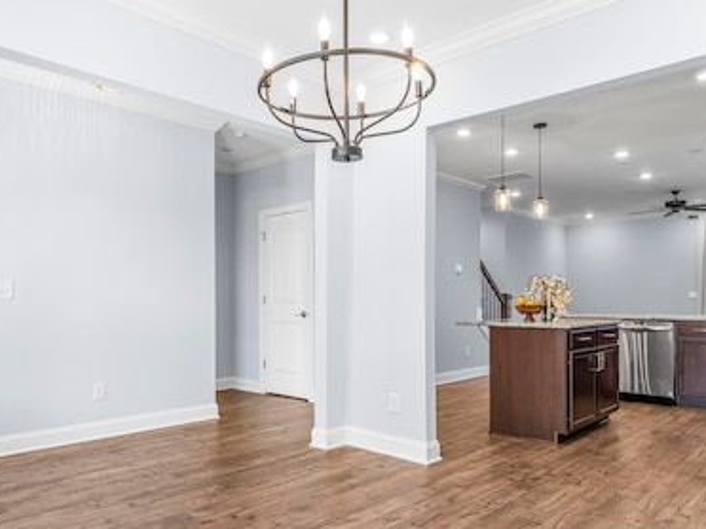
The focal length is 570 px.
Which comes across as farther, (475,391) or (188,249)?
(475,391)

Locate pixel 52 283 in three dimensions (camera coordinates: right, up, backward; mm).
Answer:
(-2254, -144, -4079)

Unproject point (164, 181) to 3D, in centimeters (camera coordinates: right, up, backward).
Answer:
(-164, 71, -485)

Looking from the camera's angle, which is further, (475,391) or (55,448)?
(475,391)

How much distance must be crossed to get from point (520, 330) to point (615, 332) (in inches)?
46.8

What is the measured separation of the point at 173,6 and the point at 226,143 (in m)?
2.81

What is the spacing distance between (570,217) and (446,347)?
5.39 meters

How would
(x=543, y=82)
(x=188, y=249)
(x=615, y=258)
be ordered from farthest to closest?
(x=615, y=258) → (x=188, y=249) → (x=543, y=82)

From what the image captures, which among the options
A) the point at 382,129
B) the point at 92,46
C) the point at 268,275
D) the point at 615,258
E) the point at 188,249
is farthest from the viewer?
the point at 615,258

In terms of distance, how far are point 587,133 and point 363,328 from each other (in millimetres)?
3349

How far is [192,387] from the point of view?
4924 mm

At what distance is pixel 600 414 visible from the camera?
4755 millimetres

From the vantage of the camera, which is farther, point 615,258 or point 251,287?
point 615,258

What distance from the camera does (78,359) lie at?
4172 millimetres

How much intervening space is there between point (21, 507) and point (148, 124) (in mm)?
3169

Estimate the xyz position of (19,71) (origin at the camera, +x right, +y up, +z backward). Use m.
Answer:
(-2.34, 1.35, -3.93)

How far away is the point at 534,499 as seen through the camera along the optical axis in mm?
3031

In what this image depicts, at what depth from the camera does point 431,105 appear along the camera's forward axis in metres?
3.86

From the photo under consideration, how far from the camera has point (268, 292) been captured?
6.53m

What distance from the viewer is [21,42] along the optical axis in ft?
8.54

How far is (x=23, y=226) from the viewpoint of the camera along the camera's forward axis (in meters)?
3.96

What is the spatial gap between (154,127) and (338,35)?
2.05m

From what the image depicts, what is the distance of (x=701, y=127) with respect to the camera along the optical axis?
590 centimetres
